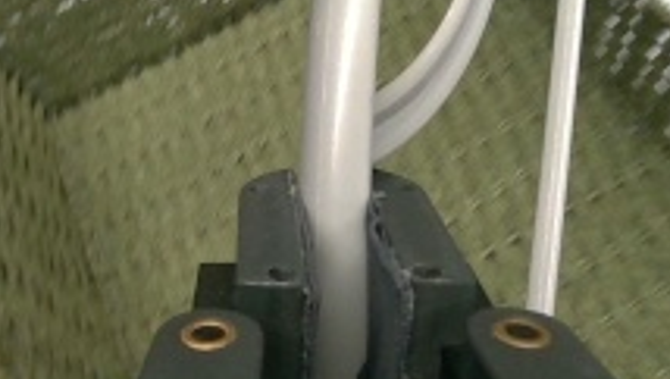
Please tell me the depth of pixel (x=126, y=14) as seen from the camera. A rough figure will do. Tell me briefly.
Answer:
13 in from the camera.
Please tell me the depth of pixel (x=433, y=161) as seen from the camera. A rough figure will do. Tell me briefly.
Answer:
12 in from the camera.
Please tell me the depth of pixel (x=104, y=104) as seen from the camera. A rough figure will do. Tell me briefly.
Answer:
14 in from the camera.
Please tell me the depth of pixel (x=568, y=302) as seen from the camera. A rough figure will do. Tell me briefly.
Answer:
11 in from the camera.
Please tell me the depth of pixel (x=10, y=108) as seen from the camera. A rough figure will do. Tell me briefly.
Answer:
12 in from the camera.
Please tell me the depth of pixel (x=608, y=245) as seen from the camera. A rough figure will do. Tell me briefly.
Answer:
11 in from the camera.
